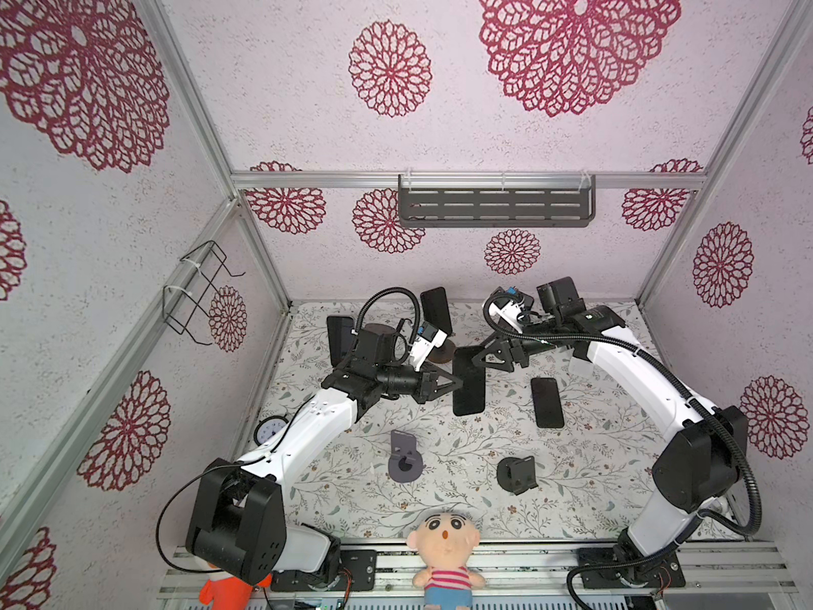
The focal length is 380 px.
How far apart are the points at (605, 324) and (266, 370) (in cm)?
95.3
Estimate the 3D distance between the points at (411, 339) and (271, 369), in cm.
60.0
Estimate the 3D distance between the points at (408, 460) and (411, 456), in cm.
1.1
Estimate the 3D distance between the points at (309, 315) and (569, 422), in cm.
84.3
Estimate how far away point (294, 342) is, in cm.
113.7
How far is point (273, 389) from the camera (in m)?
1.030
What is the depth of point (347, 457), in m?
0.909
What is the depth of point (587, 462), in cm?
90.2
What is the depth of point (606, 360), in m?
0.574
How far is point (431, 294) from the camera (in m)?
0.996
